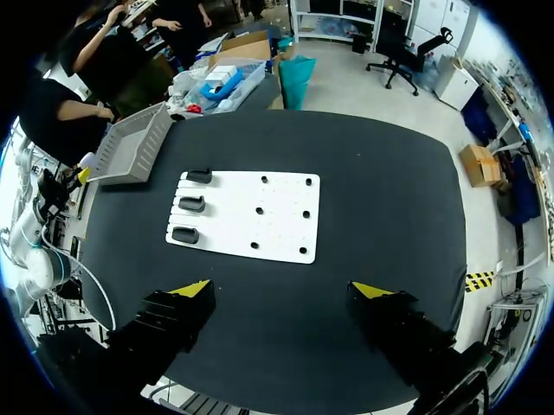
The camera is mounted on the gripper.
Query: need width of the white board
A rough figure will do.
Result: I'd say 16 cm.
